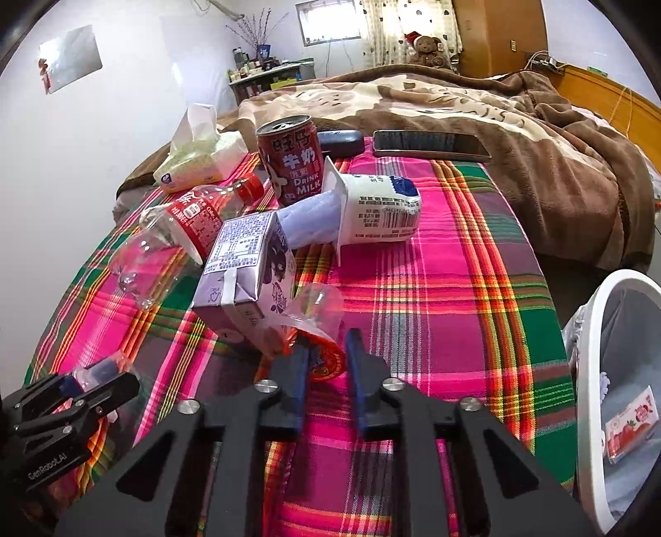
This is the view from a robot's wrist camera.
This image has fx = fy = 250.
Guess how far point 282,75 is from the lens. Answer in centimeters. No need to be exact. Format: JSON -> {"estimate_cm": 178}
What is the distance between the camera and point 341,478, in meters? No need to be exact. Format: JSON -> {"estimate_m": 0.09}
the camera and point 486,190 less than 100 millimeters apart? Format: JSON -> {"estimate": false}
